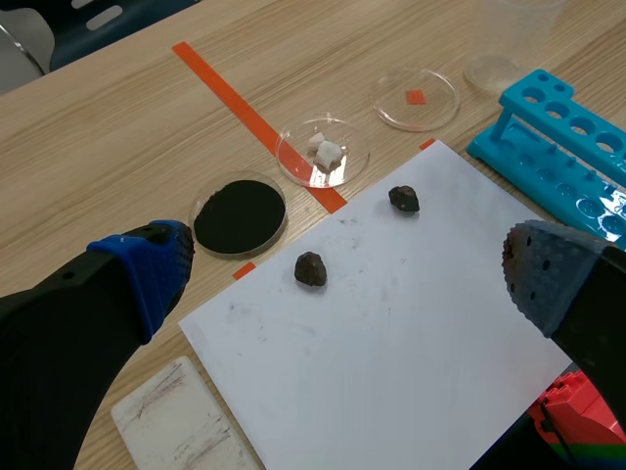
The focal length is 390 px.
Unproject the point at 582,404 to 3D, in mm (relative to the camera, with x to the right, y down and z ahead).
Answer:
(163, 100, 232)

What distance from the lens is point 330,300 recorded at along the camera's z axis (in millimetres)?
313

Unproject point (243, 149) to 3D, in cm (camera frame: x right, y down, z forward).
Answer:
(-7.6, -9.6, 39.8)

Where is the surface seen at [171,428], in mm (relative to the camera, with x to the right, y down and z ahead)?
(-99, 128, 261)

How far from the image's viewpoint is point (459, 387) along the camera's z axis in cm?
27.5

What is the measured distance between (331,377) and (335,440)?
4.2 cm

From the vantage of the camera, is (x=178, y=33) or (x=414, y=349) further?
(x=178, y=33)

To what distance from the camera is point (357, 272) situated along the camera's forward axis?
32.3 cm

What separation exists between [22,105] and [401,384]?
519 mm

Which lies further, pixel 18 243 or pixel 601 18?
pixel 601 18

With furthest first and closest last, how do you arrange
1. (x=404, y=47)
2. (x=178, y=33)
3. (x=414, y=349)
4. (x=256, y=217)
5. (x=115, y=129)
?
(x=178, y=33) > (x=404, y=47) > (x=115, y=129) > (x=256, y=217) > (x=414, y=349)

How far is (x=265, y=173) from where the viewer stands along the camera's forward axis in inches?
14.97

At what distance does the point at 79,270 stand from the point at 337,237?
0.271 meters

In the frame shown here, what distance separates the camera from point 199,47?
1.590 ft

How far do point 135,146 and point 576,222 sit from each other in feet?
1.400

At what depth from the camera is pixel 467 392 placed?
0.897 ft

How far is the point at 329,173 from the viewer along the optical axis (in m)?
0.374

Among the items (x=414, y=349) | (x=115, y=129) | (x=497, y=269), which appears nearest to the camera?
(x=414, y=349)

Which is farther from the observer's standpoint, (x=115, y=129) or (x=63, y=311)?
(x=115, y=129)

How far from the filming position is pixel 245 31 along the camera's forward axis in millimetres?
495

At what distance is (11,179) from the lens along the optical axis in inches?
15.62

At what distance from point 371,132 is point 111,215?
0.270 meters

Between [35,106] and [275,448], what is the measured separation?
1.534 ft
